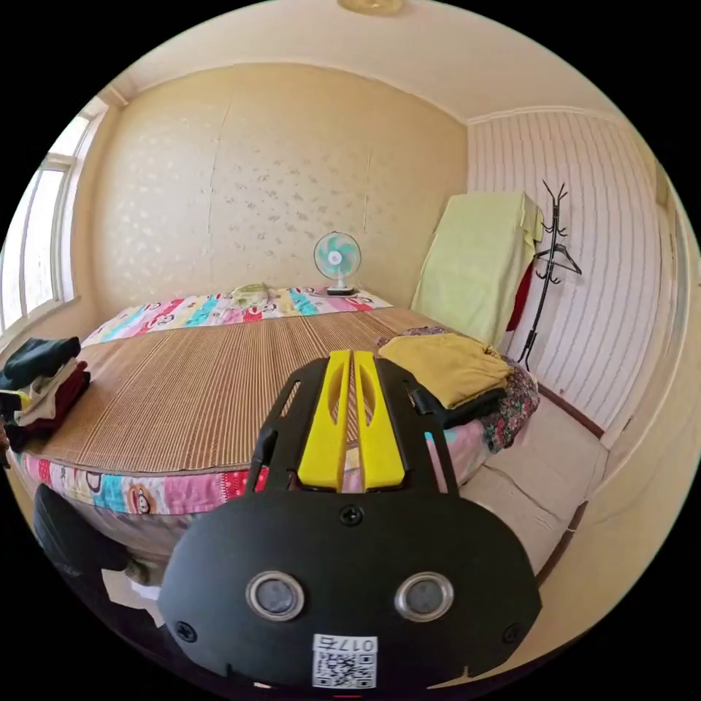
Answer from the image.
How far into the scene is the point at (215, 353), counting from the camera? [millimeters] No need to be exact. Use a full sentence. The depth of the point at (215, 353) is 717mm.
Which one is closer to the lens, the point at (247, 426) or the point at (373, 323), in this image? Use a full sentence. The nearer to the camera, of the point at (247, 426) and the point at (373, 323), is the point at (247, 426).
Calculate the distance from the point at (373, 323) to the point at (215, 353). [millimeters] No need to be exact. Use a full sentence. From the point at (373, 323) to the point at (215, 353) it is 799mm.
